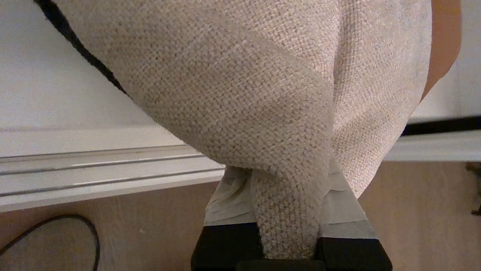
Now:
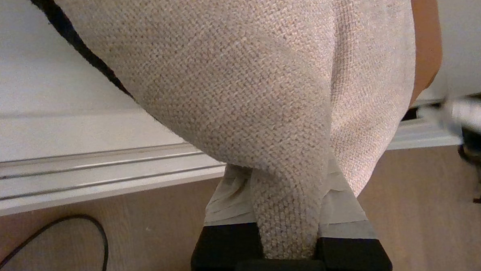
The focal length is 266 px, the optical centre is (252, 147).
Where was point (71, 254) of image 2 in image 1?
[61, 254]
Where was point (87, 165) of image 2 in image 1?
[81, 164]
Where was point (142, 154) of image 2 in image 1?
[139, 155]
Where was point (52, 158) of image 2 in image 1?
[46, 156]
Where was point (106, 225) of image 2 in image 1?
[99, 226]
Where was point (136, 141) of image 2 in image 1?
[133, 142]
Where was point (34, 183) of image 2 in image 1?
[25, 181]
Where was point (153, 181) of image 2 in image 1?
[149, 183]
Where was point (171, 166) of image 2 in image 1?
[168, 168]
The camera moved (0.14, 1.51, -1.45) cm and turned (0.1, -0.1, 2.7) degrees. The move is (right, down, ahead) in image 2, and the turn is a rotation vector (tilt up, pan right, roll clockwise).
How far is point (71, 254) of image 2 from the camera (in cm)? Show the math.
In image 1: (61, 254)
Lens distortion: small
Without the rotation = (61, 254) rotated by (-0.1, 0.1, -2.7) degrees = (67, 263)
Disparity in y = 263 - 254 = 9 px, too small to triangulate
Depth ≈ 58.7 cm
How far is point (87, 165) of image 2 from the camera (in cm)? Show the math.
In image 1: (81, 164)
Lens distortion: small
Without the rotation = (81, 164) rotated by (-0.1, 0.1, -2.7) degrees = (83, 172)
Disparity in y = 172 - 165 = 7 px, too small to triangulate
Depth ≈ 57.3 cm
